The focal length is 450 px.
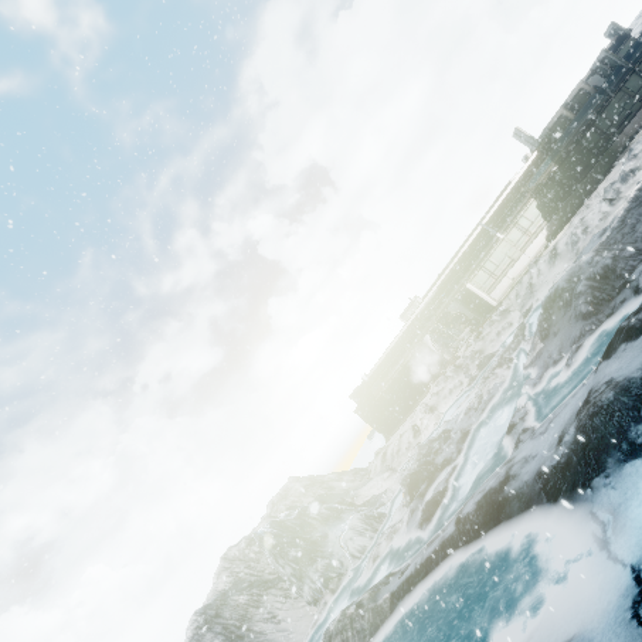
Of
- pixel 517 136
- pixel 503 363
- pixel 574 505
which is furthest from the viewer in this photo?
pixel 517 136

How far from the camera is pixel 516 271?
107ft

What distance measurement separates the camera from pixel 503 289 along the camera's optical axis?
33.1 m

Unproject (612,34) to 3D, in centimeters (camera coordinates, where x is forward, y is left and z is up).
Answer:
(4048, -2494, 2410)

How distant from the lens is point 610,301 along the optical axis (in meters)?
15.6

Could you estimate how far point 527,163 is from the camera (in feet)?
112

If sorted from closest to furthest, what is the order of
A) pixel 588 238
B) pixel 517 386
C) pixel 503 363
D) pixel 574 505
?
1. pixel 574 505
2. pixel 517 386
3. pixel 503 363
4. pixel 588 238

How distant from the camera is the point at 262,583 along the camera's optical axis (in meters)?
27.2

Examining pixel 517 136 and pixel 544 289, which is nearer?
pixel 544 289

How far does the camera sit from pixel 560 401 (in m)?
14.6

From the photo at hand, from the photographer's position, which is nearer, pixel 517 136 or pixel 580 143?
pixel 580 143

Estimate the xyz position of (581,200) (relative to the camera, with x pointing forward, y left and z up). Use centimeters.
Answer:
(3075, -1745, 788)

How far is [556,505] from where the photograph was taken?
1012 centimetres

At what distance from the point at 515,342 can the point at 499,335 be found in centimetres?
504

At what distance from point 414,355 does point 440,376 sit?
268cm

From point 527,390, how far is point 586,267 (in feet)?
17.0

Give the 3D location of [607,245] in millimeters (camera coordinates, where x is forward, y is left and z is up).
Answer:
(17279, -10867, 2763)

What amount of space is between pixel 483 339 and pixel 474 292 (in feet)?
16.2

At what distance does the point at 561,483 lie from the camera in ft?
33.6

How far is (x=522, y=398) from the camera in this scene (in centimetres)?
1769

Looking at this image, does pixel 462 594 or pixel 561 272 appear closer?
pixel 462 594

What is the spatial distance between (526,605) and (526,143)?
3843 cm

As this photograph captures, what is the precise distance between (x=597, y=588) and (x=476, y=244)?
1213 inches
